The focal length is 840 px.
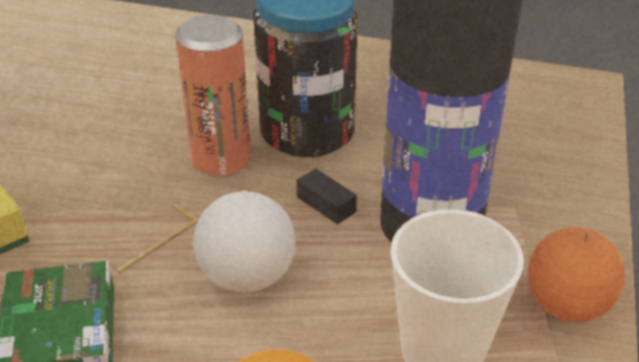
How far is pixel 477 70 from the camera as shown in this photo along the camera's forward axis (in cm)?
56.0

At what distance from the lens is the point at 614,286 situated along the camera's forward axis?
58.0 centimetres

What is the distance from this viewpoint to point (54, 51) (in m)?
0.914

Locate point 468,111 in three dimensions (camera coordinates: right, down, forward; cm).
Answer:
(10.4, -4.9, 58.0)

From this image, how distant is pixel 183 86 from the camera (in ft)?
2.315

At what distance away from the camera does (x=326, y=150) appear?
76.9cm

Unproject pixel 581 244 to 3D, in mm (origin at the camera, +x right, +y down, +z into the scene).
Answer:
(188, 45, 587)

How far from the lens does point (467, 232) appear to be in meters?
0.572

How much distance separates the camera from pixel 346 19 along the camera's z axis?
70.4cm

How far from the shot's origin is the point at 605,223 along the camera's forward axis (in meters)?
0.706

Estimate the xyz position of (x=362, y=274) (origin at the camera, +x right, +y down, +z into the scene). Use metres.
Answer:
(0.034, 0.073, 0.657)

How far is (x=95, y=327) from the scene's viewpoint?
58.0cm
